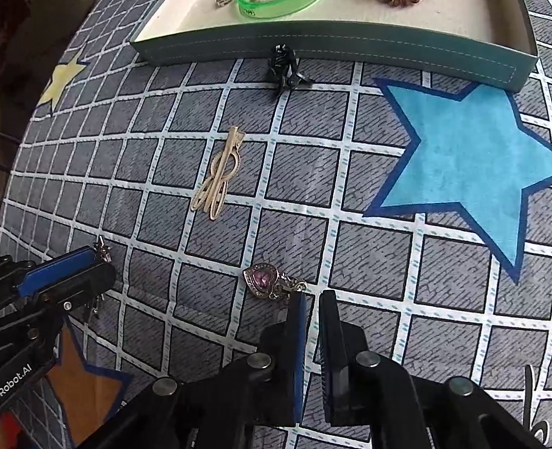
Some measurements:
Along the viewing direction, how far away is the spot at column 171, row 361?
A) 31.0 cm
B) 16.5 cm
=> B
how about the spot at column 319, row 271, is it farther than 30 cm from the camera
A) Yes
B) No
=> B
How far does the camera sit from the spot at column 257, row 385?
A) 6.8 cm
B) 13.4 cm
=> A
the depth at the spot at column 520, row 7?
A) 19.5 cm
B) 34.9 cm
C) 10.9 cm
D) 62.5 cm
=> C
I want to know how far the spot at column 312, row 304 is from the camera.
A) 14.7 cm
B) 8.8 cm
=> A
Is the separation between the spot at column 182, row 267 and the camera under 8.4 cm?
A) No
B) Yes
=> A
